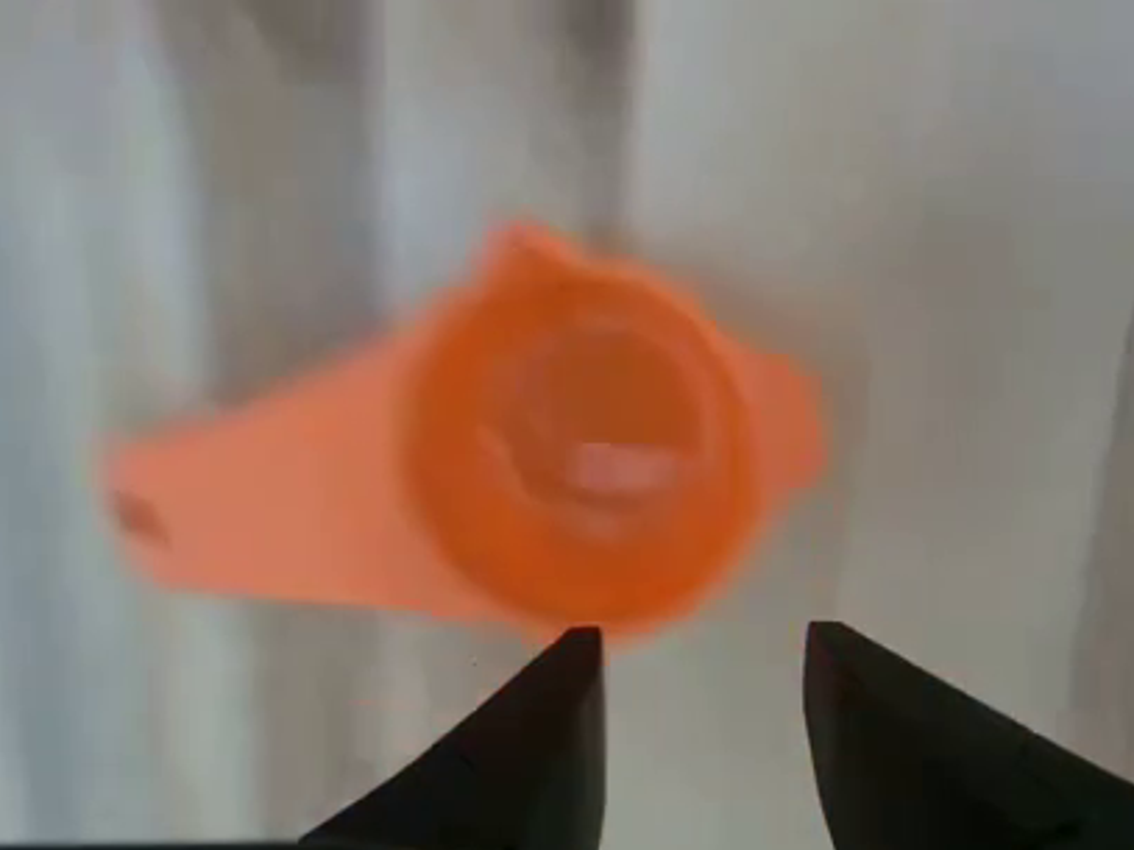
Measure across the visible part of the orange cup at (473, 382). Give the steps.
Real size: about 6.7 cm
Edges: (445, 617), (491, 243)
Size in pixels = sqrt((491 - 445)^2 + (617 - 243)^2) = 377 px
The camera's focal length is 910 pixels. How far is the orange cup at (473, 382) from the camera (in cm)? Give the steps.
Depth = focal length * real size / size in pixels = 910 * 6.7 / 377 = 16.2 cm
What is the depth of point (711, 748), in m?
0.19
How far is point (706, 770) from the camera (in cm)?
18.8
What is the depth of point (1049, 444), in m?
0.16
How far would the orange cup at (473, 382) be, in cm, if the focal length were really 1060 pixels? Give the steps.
Depth = focal length * real size / size in pixels = 1060 * 6.7 / 377 = 18.8 cm
